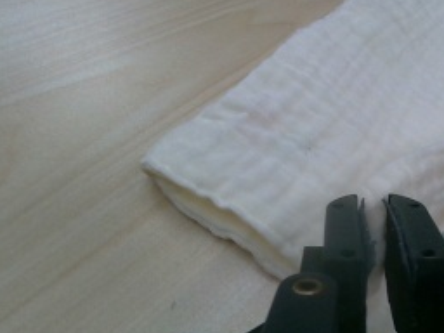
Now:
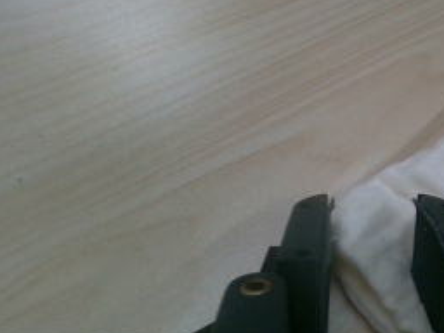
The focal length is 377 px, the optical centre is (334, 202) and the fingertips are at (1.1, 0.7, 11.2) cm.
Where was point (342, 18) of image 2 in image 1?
out of view
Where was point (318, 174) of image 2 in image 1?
[131, 95]
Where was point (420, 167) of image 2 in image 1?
[228, 95]
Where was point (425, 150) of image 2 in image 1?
[235, 83]
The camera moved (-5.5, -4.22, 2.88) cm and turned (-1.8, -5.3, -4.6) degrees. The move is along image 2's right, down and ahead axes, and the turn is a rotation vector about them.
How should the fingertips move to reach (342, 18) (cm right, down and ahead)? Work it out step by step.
Same point in image 1: out of view, so can't triangulate
Estimated depth ≈ 17.1 cm
Right of the camera = (x − centre x) × depth ÷ focal length = (342 − 334) × 17.1 ÷ 377 = 0.4 cm
Down from the camera = (y − centre y) × depth ÷ focal length = (18 − 202) × 17.1 ÷ 377 = -8.3 cm
Offset = (right, down, depth) − fingertips = (0.4, -8.3, 17.1) − (1.1, 0.7, 11.2) = (-0.7, -9.0, 5.9) cm
Would the fingertips close on that exact spot? no
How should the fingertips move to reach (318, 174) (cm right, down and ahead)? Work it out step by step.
Same point in image 1: (131, 95)
Lens distortion: small
With the camera's turn undone = (131, 95) rotated by (1.8, 5.3, 4.6) degrees = (181, 73)
Disparity in x = 181 − 318 = -137 px
Pixels from centre = 181 − 334 = -153 px
Depth = (focal length × move right − pixels from centre × move ahead) ÷ disparity = (377 × (-5.5) − (-153) × 2.88) ÷ (-137) = (-2073.5 − (-440.64)) ÷ (-137) = -1632.86 ÷ (-137) = 11.9 cm
Right of the camera = (x − centre x) × depth ÷ focal length = (318 − 334) × 11.9 ÷ 377 = -0.5 cm
Down from the camera = (y − centre y) × depth ÷ focal length = (174 − 202) × 11.9 ÷ 377 = -0.9 cm
Offset = (right, down, depth) − fingertips = (-0.5, -0.9, 11.9) − (1.1, 0.7, 11.2) = (-1.6, -1.6, 0.7) cm
Would the fingertips close on that exact spot? maybe
